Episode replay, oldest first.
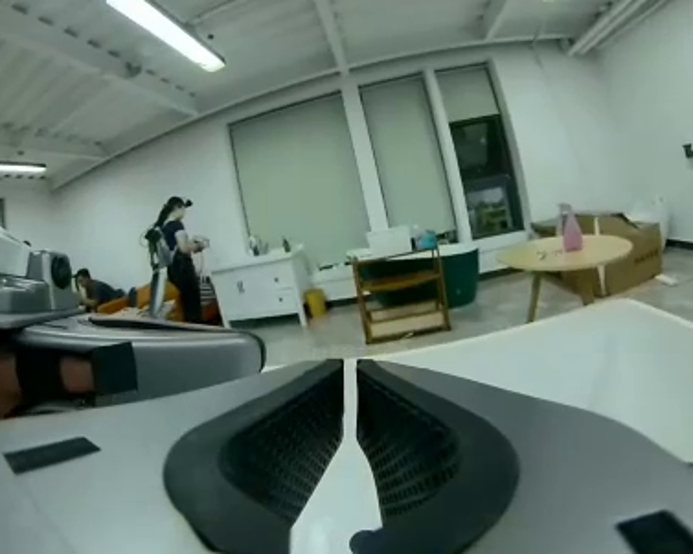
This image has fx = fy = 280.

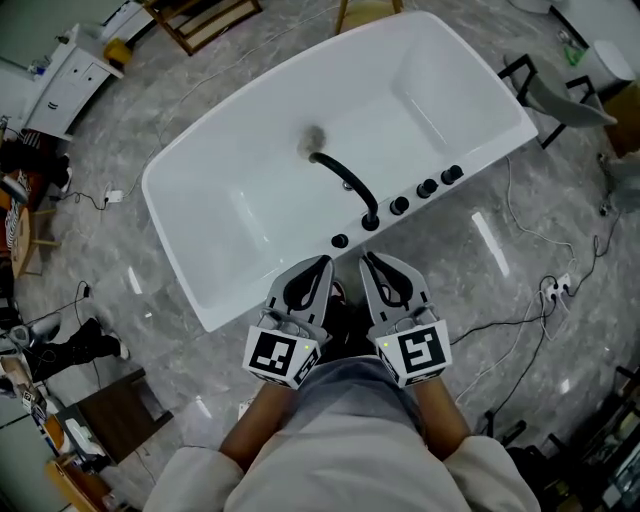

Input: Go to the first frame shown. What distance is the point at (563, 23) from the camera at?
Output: approx. 1.86 metres
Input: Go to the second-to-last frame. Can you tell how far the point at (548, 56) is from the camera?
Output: approx. 2.19 metres
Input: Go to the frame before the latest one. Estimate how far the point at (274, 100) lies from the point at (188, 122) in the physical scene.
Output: approx. 1.25 metres
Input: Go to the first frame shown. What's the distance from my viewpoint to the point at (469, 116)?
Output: approx. 2.68 metres
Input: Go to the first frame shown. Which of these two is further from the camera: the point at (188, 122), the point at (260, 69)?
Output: the point at (188, 122)
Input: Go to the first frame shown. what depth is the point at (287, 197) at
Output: approx. 3.12 metres
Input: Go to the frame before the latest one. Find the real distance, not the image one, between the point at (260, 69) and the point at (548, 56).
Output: approx. 3.42 metres
